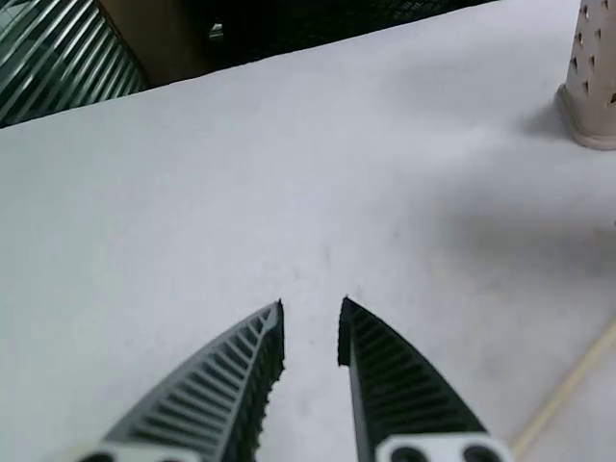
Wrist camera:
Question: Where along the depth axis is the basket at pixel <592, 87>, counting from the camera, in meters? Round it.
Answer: 0.25m

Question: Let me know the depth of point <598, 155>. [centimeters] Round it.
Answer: 27cm

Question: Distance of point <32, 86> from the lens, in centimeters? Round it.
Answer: 68cm

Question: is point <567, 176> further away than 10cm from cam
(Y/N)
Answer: Y

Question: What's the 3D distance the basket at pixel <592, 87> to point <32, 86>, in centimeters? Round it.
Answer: 75cm

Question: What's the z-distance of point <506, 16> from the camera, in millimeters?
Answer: 386mm

